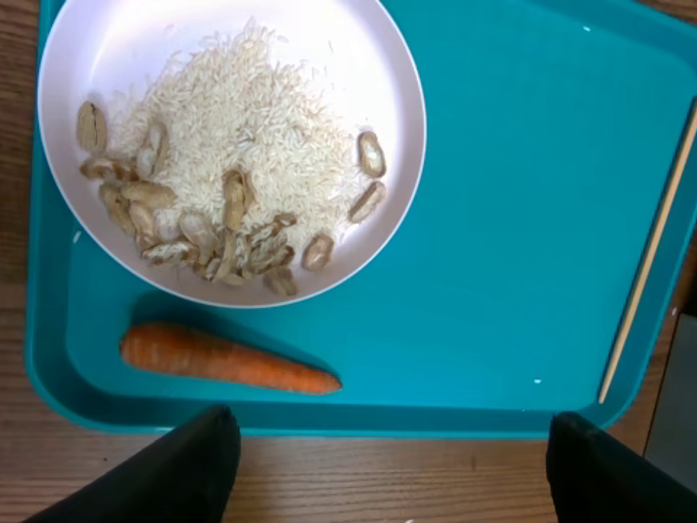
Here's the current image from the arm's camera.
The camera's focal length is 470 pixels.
farther target (the point at (x=44, y=41), the point at (x=145, y=336)) - the point at (x=145, y=336)
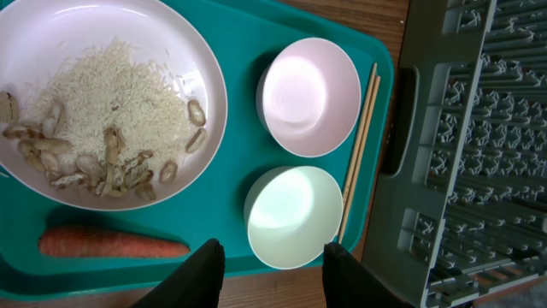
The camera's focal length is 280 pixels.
farther target (the point at (x=456, y=254), the point at (x=148, y=216)) - the point at (x=456, y=254)
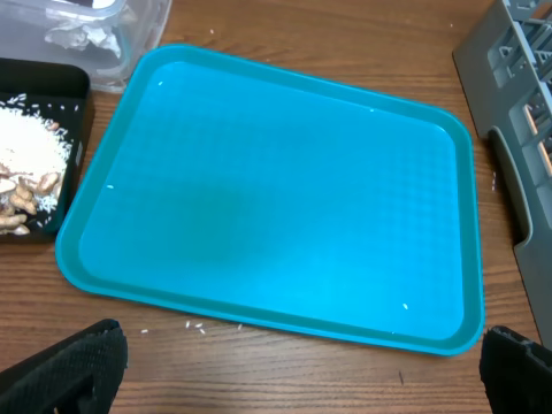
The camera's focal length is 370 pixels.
farther target (the point at (x=69, y=202), the point at (x=93, y=56)) - the point at (x=93, y=56)
